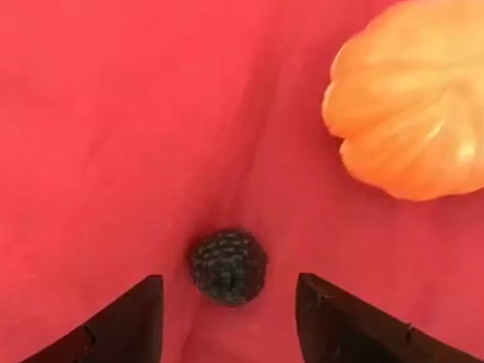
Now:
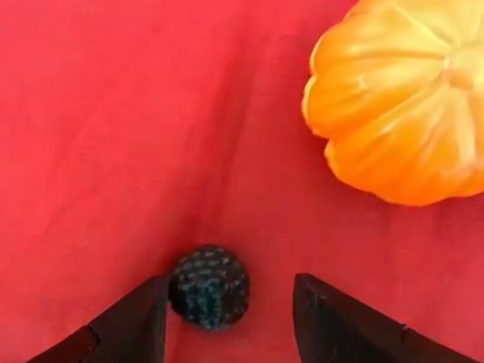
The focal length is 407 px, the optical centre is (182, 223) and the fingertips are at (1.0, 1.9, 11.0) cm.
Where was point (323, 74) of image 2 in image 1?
[342, 80]
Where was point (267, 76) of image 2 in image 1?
[290, 81]
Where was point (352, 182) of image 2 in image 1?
[363, 177]
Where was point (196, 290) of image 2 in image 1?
[220, 265]
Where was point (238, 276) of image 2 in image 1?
[256, 255]
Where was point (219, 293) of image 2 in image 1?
[242, 267]
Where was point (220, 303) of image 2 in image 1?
[242, 276]
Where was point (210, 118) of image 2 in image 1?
[236, 117]
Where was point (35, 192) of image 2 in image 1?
[70, 176]
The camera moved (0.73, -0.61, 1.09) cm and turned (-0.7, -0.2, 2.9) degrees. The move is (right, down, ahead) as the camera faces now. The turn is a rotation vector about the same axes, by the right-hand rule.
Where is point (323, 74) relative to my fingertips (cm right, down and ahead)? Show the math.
Same point in image 1: (342, 80)
Lens distortion: small
With the camera's turn undone = (342, 80) rotated by (0.7, 0.2, -2.9) degrees = (337, 66)
Shift in x = 337 − 323 = 14 px
Pixels from centre = 337 − 182 = 155 px
Depth = (focal length × move right − pixels from centre × move ahead) / shift = (407 × 0.73 − 155 × 1.09) / 14 = (297.11 − 168.95) / 14 = 128.16 / 14 = 9.2 cm
Right of the camera = (x − centre x) × depth / focal length = (323 − 182) × 9.2 / 407 = 3.2 cm
Down from the camera = (y − centre y) × depth / focal length = (74 − 223) × 9.2 / 407 = -3.4 cm
From the fingertips = (right, down, depth) − fingertips = (3.2, -3.4, 9.2) − (1.0, 1.9, 11.0) = (2.2, -5.3, -1.8) cm
Would closing now pinch that exact spot? no
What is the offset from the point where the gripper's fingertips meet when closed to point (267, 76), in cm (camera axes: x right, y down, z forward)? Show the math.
Same point in image 1: (290, 81)
Lens distortion: small, but the parallax is too slight for a reliable depth
Depth by eye ≈ 10.8 cm
Right of the camera = (x − centre x) × depth / focal length = (267 − 182) × 10.8 / 407 = 2.3 cm
Down from the camera = (y − centre y) × depth / focal length = (76 − 223) × 10.8 / 407 = -3.9 cm
From the fingertips = (right, down, depth) − fingertips = (2.3, -3.9, 10.8) − (1.0, 1.9, 11.0) = (1.3, -5.8, -0.2) cm
Would closing now pinch that exact spot? no
